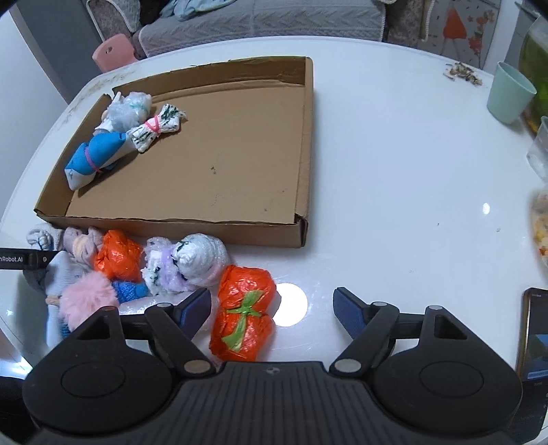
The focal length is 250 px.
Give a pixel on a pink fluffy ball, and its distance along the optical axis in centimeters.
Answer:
(89,300), 14.5 centimeters

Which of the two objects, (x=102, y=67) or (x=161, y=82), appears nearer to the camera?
(x=161, y=82)

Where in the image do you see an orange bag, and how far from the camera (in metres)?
(245, 315), 0.152 metres

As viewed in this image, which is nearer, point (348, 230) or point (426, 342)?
point (426, 342)

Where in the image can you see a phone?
(532, 335)

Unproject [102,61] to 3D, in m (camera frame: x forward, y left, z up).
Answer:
(0.648, 0.657, 0.681)

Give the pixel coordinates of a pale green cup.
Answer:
(510, 92)

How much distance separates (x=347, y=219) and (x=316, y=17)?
91.2 centimetres

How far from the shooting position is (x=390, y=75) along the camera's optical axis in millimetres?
281

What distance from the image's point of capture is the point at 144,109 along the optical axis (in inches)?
9.91

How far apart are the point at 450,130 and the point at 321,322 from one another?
26.2 cm

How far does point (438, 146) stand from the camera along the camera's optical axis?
229mm

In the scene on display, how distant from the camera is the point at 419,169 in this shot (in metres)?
0.222

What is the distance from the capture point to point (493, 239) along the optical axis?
0.604 feet

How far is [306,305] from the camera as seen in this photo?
0.631 ft

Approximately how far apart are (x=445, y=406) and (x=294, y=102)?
285 mm

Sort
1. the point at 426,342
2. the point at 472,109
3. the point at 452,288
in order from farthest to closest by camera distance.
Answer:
1. the point at 472,109
2. the point at 452,288
3. the point at 426,342

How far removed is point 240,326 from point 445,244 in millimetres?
181

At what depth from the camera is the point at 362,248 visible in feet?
0.663

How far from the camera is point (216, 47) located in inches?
14.34

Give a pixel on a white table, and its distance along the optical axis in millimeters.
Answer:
(394, 164), 227 millimeters

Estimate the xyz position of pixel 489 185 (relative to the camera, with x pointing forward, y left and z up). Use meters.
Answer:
(0.204, -0.232, 0.058)
